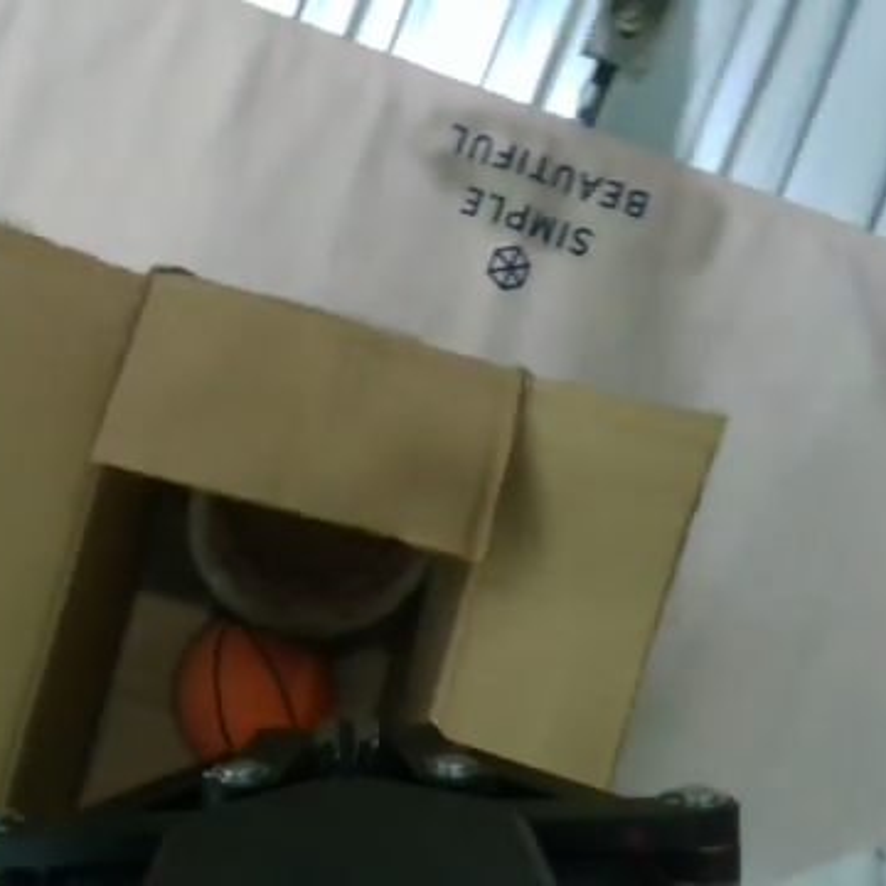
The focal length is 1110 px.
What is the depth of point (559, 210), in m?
0.442
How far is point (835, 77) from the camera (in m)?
0.449
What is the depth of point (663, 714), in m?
0.443
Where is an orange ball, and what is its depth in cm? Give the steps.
Location: (252, 685)
Edges: (174, 703), (322, 655)
Size in pixels = sqrt((322 - 174)^2 + (703 - 655)^2) = 156 px
Physical size ≈ 5.4 cm
Depth = focal length * physical size / size in pixels = 1110 * 5.4 / 156 = 38.4 cm
